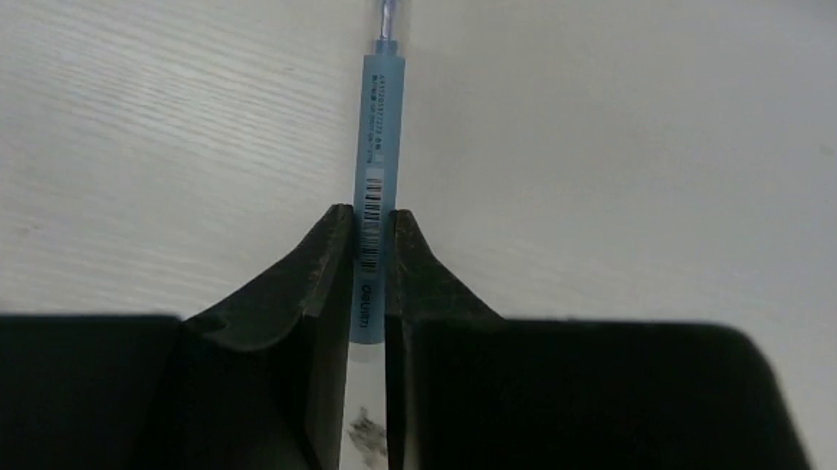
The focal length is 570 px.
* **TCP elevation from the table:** 60 millimeters
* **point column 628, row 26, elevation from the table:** 0 millimeters
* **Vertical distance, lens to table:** 209 millimeters
